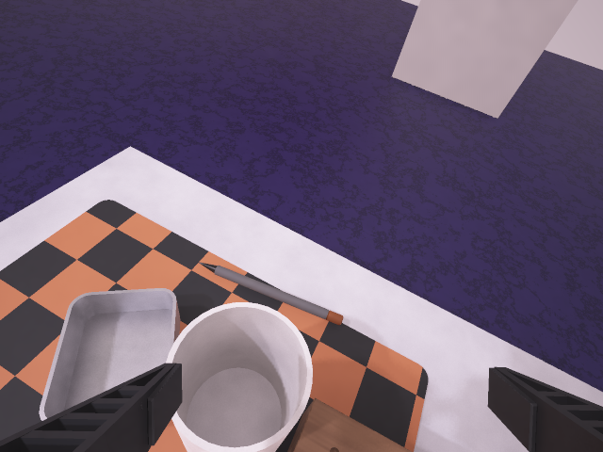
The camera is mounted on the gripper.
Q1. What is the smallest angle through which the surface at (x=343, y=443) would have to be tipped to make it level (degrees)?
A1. Approx. 0 deg.

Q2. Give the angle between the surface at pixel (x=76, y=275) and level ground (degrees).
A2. Approx. 0 deg.

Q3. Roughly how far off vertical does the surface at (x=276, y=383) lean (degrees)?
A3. Approx. 1 deg.

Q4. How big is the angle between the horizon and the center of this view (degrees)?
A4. Approx. 48 deg.

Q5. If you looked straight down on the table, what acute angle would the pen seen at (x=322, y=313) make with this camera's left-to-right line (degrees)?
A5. Approx. 19 deg.

